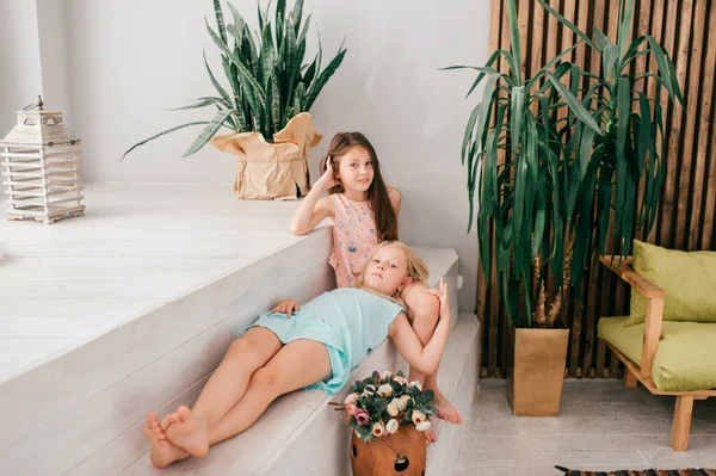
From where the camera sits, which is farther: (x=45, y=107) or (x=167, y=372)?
(x=45, y=107)

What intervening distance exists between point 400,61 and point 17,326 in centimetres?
254

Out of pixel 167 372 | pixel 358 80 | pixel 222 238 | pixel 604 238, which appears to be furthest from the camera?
pixel 358 80

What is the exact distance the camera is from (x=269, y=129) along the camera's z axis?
3.24m

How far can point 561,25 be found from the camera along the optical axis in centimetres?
335

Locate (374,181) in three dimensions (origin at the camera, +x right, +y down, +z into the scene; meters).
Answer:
(0.07, -0.23, 2.82)

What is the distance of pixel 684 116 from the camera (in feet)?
11.0

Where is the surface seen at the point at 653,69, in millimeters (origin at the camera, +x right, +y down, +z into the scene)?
(1415, -806, 3293)

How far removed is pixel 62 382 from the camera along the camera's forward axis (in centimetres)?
118

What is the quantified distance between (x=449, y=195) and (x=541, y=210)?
31.9 inches

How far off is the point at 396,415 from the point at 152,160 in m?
2.59

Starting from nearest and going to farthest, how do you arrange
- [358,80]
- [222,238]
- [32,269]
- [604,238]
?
[32,269] → [222,238] → [604,238] → [358,80]

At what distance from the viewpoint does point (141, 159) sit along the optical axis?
3842 millimetres

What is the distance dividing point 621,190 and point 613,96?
38 cm

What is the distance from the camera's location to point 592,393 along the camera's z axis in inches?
133

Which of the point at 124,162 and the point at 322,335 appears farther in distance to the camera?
the point at 124,162

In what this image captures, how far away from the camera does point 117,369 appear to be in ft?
4.38

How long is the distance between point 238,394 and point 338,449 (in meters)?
0.37

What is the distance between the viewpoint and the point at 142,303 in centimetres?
151

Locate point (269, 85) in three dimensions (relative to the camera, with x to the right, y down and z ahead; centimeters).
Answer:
(-41, -71, 318)

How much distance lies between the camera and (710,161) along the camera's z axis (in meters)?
3.36

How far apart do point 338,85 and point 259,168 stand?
26.7 inches

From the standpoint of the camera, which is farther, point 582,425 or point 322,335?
point 582,425
